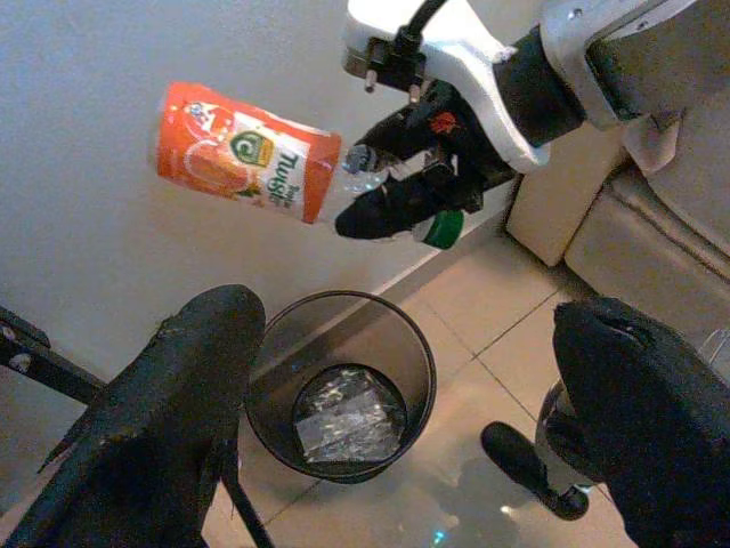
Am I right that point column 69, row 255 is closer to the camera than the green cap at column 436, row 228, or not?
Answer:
nope
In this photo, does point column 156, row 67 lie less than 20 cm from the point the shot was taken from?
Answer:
nope
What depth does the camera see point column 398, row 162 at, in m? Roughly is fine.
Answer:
0.25 m
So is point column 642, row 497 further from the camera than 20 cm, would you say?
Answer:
nope
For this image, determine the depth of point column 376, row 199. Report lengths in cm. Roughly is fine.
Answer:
25 cm
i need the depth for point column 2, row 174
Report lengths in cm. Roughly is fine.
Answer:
32 cm
